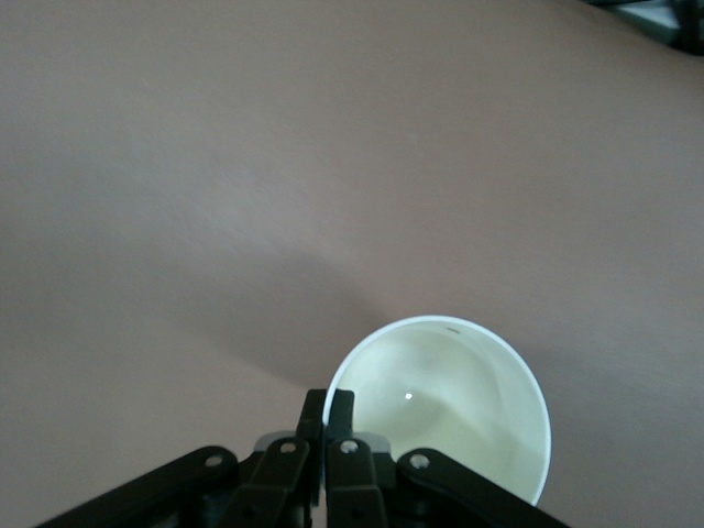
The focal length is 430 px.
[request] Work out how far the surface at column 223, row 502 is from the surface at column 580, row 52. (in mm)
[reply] 290 millimetres.
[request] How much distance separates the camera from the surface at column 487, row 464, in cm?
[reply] 16.6 centimetres.
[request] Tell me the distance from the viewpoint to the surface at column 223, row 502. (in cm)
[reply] 10.7 centimetres.
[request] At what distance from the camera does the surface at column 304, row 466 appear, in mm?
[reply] 113 millimetres.
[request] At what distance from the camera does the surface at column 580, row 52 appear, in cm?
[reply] 25.1 centimetres.
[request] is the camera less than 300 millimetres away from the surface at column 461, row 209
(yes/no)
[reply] Yes.
